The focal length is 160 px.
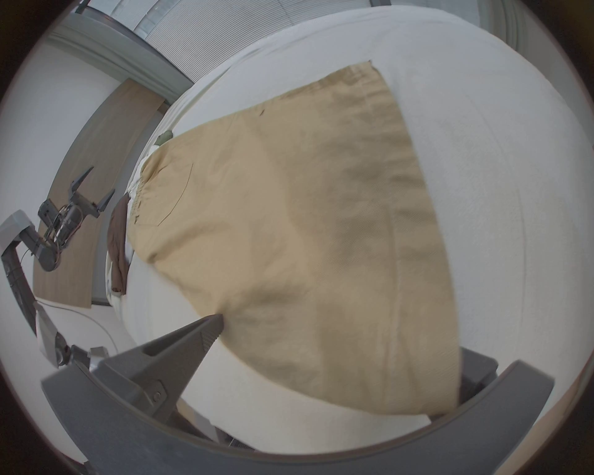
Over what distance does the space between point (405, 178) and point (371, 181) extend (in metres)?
0.023

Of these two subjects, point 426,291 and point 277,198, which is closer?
point 426,291

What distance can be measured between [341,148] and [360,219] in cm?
6.3

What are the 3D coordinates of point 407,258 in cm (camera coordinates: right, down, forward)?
(6.0, 1.1, 7.6)

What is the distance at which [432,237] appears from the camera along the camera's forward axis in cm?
7.5

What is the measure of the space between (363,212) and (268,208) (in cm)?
6.6

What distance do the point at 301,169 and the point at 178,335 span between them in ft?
0.436

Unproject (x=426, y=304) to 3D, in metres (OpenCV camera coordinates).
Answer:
(0.067, 0.034, 0.065)

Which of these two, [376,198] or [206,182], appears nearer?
[376,198]

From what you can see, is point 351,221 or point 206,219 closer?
point 351,221

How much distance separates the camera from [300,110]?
14.2 cm

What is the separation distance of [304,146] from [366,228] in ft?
0.297

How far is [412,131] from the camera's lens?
9.1cm

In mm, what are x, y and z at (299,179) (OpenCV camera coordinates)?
(2, -44, 116)

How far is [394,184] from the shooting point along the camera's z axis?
90 mm

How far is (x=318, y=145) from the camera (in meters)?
0.120

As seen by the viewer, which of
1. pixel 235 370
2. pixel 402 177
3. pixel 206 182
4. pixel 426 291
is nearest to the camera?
pixel 426 291

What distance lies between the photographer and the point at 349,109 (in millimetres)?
119

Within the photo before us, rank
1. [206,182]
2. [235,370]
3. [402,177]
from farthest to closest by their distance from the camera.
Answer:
[206,182] > [235,370] > [402,177]

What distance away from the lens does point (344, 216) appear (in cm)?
9.1

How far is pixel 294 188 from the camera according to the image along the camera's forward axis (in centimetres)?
11.3

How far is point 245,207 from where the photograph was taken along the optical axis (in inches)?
4.88
